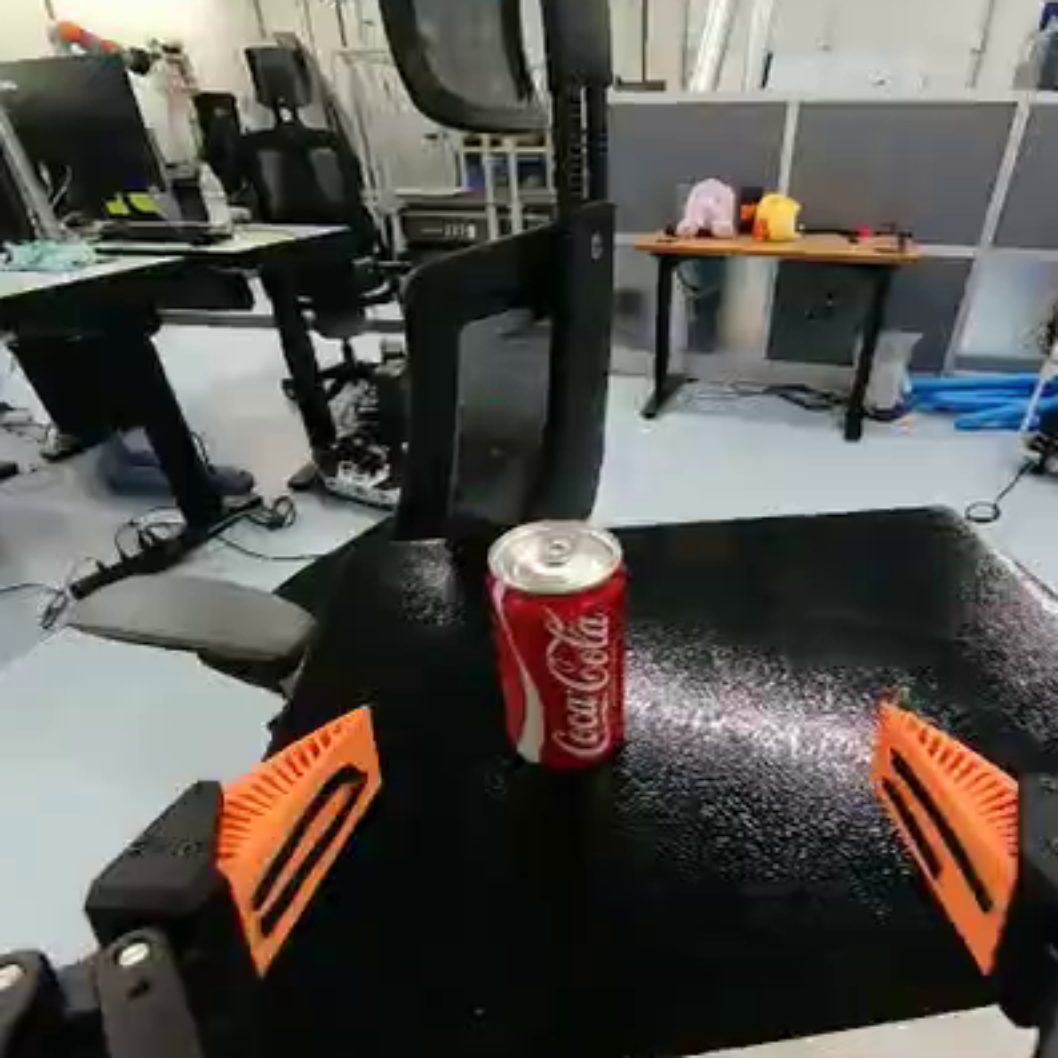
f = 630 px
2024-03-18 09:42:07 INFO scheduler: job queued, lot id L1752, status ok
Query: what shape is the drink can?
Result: a cylinder
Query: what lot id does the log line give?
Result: L1752
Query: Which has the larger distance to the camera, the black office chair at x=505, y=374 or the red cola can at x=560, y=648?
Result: It's the black office chair.
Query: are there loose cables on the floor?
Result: yes, there are
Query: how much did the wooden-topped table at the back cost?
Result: can't tell from the photo
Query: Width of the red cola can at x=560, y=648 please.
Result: Maybe 6 cm.
